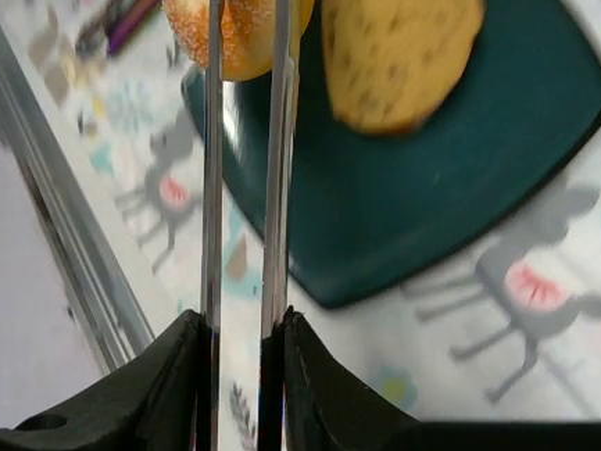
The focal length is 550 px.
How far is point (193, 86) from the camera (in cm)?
32.6
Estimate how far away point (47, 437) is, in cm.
6.4
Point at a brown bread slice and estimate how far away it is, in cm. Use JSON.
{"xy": [403, 6], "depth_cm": 25.5}
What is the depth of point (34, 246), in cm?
43.2
